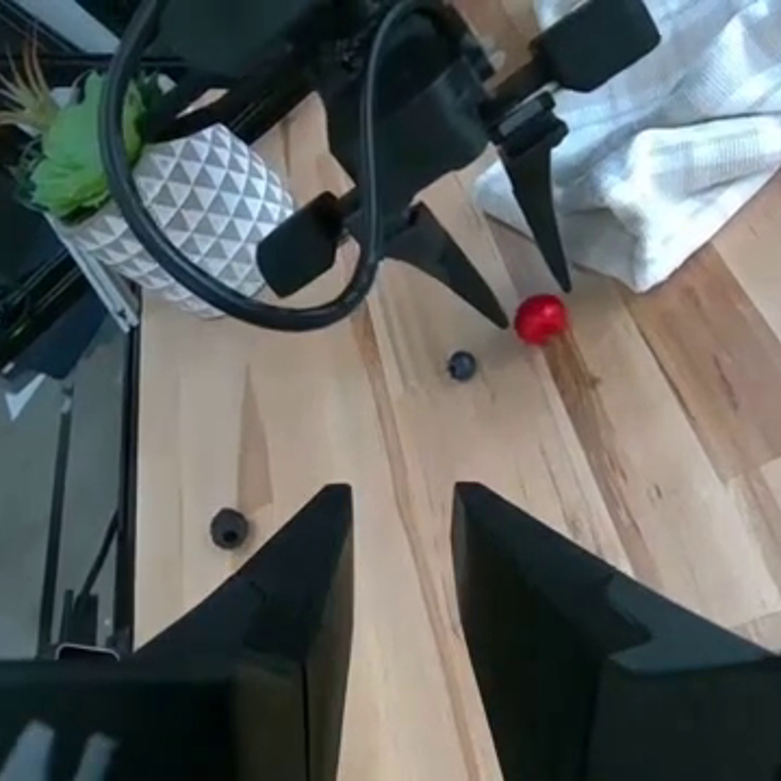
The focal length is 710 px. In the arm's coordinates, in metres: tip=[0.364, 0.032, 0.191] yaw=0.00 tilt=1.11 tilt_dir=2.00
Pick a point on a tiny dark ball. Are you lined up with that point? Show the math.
Tiny dark ball: at (463, 367)
Spot straight below the gripper: (756, 705)
Error right in the picture: about -0.087 m
Error up in the picture: about 0.172 m
Picture right, in the arm's axes = (cos(yaw), sin(yaw)) = (cos(0.00), sin(0.00)) = (1.000, 0.000)
Picture up, in the arm's axes = (-sin(yaw), cos(yaw)) = (0.000, 1.000)
Move = error right * picture right + error up * picture up = -0.087 * (1.000, 0.000) + 0.172 * (0.000, 1.000) = (-0.087, 0.172) m
Target = tip + move = (0.364, 0.032) + (-0.087, 0.172) = (0.277, 0.204) m
Distance to move = sqrt((-0.087)^2 + 0.172^2) = 0.193 m
Lined up (within 0.02 m)? 0.193 >= 0.02, so no
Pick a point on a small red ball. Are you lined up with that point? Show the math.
Small red ball: at (543, 317)
Spot straight below the gripper: (756, 705)
Error right in the picture: about -0.037 m
Error up in the picture: about 0.174 m
Picture right, in the arm's axes = (cos(yaw), sin(yaw)) = (cos(0.00), sin(0.00)) = (1.000, 0.000)
Picture up, in the arm's axes = (-sin(yaw), cos(yaw)) = (0.000, 1.000)
Move = error right * picture right + error up * picture up = -0.037 * (1.000, 0.000) + 0.174 * (0.000, 1.000) = (-0.037, 0.174) m
Target = tip + move = (0.364, 0.032) + (-0.037, 0.174) = (0.327, 0.206) m
Distance to move = sqrt((-0.037)^2 + 0.174^2) = 0.178 m
Lined up (within 0.02 m)? 0.178 >= 0.02, so no
